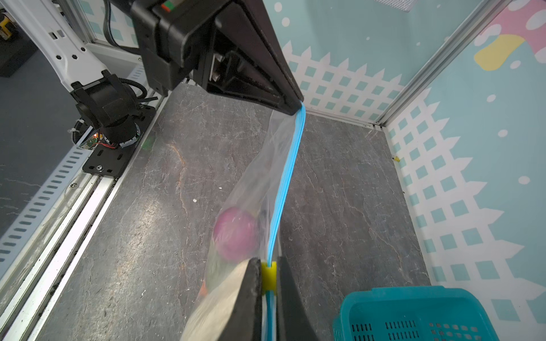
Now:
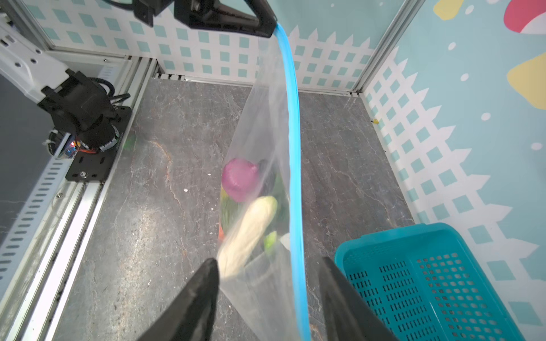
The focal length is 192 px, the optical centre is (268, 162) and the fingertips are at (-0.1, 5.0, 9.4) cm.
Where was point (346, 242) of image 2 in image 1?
[355, 293]
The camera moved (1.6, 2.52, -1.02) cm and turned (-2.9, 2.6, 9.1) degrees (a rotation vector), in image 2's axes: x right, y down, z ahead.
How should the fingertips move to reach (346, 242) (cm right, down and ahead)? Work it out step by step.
In image 1: (355, 293)
Lens distortion: small, but non-square pixels can throw off triangulation
Estimated depth ≈ 31.5 cm
Right of the camera ≈ 12.8 cm
Down from the camera ≈ 12.3 cm
From the fingertips = (right, down, depth) - fingertips = (12.8, 12.3, 31.5) - (-0.1, 5.0, 9.4) = (12.9, 7.3, 22.1) cm
Between the fingers? no
